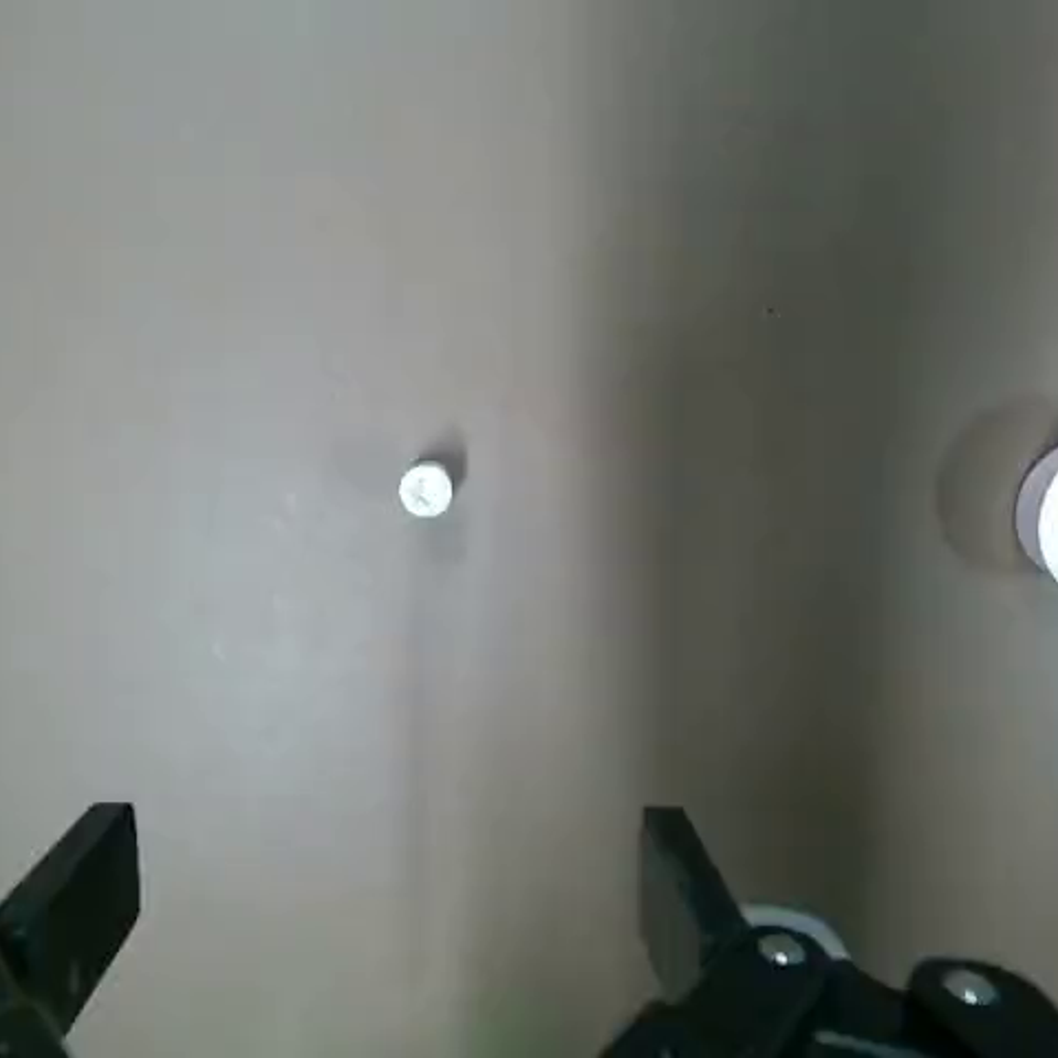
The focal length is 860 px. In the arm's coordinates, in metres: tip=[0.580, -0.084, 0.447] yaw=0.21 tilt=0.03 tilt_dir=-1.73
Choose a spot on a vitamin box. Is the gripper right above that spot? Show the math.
Vitamin box: pixel (426, 488)
Where the gripper would land: (446, 513)
Gap right in the picture ≈ -0.011 m
Gap up in the picture ≈ 0.023 m
Picture right, in the arm's axes = (cos(yaw), sin(yaw)) = (cos(0.21), sin(0.21)) = (0.978, 0.208)
Picture up, in the arm's axes = (-sin(yaw), cos(yaw)) = (-0.208, 0.978)
Move = gap right * picture right + gap up * picture up = -0.011 * (0.978, 0.208) + 0.023 * (-0.208, 0.978) = (-0.016, 0.020) m
Target = tip + move = (0.580, -0.084) + (-0.016, 0.020) = (0.564, -0.064) m
Length of the move = sqrt((-0.016)^2 + 0.020^2) = 0.026 m
Lined up (within 0.02 m)? 0.026 >= 0.02, so no
